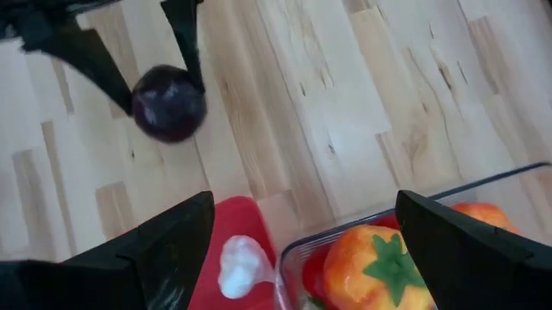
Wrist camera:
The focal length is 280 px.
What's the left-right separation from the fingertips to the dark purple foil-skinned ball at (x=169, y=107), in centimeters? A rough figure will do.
10 centimeters to the left.

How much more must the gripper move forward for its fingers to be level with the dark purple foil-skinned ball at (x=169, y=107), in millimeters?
~127 millimeters.

